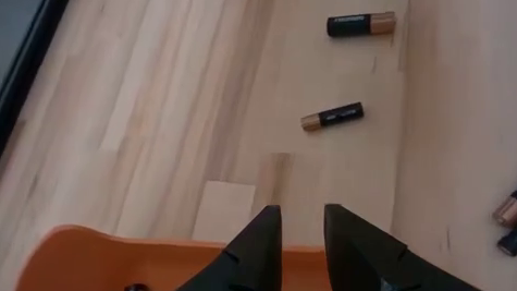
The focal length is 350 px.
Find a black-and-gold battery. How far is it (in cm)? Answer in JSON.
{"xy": [334, 117], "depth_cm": 24.1}
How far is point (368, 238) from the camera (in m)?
0.080
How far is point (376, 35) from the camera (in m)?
0.260
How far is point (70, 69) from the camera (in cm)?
37.4
